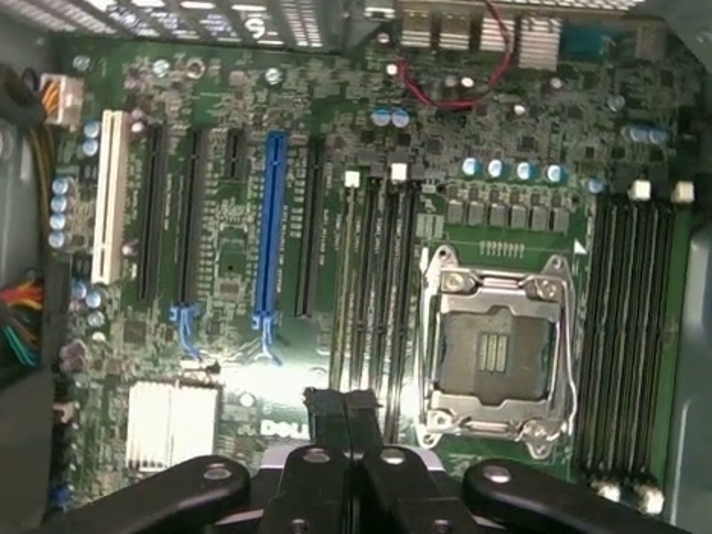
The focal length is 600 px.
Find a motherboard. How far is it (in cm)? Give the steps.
Location: (280, 225)
Edge pixels: (74, 268), (684, 257)
Apparent size = √((684 - 74)² + (268 - 257)²) = 610 px
Actual size ≈ 30.7 cm
Depth = focal length · actual size / apparent size = 600 · 30.7 / 610 = 30.2 cm
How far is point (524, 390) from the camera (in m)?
0.297
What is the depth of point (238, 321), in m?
0.308
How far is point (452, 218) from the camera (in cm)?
29.6
